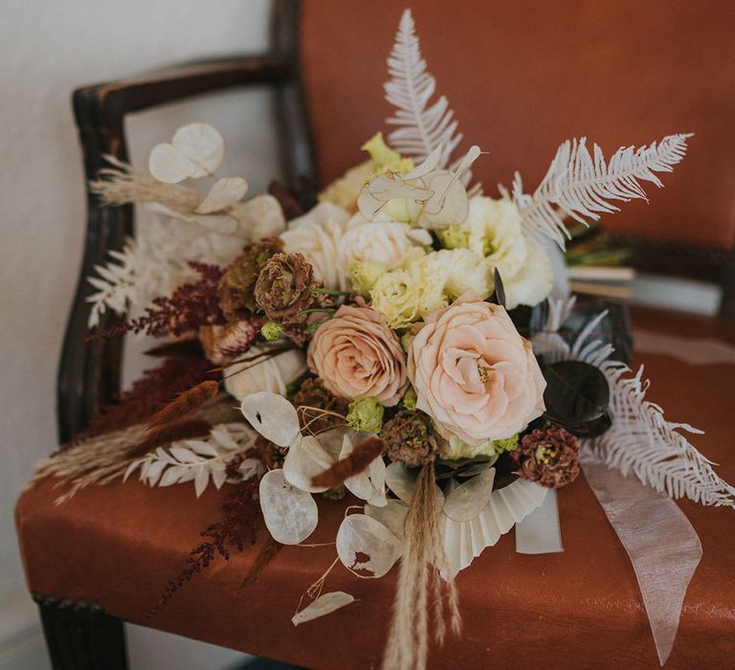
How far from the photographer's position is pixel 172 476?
557 millimetres

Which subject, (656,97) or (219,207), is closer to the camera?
(219,207)

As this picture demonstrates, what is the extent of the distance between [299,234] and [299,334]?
0.11 metres

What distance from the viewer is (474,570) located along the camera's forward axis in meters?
0.47

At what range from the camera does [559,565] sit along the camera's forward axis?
0.46m

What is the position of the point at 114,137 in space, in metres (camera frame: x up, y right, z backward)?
(0.20, -0.26, -0.68)

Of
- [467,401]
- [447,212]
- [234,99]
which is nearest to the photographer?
[467,401]

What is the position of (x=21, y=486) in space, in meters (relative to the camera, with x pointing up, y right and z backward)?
(-0.20, -0.45, -0.87)

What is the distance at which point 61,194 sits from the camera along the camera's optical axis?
0.85 m

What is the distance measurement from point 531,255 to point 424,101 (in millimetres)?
190

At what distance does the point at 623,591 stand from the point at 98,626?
48 cm

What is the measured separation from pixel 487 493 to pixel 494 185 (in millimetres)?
497

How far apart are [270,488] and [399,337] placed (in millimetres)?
154

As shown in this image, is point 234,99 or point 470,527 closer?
point 470,527

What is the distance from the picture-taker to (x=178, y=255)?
0.69 meters

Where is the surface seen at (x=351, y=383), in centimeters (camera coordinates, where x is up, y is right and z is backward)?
(-4, -1, -49)

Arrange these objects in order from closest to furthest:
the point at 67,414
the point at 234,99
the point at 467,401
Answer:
1. the point at 467,401
2. the point at 67,414
3. the point at 234,99

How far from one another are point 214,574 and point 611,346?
0.36m

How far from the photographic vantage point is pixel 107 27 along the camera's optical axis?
85 cm

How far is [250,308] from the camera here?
1.74 ft

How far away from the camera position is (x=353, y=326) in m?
0.50

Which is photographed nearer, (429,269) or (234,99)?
(429,269)

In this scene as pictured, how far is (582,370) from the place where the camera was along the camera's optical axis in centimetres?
54
